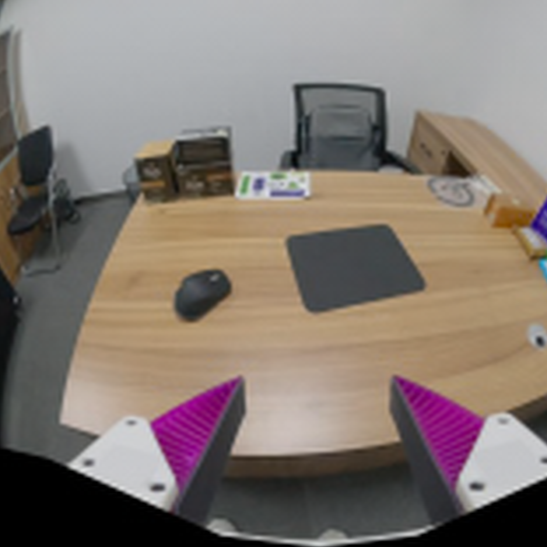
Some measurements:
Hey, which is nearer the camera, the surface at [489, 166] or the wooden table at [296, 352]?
The wooden table at [296, 352] is in front.
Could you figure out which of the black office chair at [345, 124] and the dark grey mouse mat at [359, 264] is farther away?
The black office chair is further away.
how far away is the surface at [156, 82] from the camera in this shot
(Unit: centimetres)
Depth: 155.7 cm.
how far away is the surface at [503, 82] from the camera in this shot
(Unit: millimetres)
I'd say 1069 mm.
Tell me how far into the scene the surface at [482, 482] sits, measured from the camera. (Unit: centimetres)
5.6 cm.
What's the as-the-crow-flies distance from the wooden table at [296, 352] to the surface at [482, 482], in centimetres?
44.1 cm
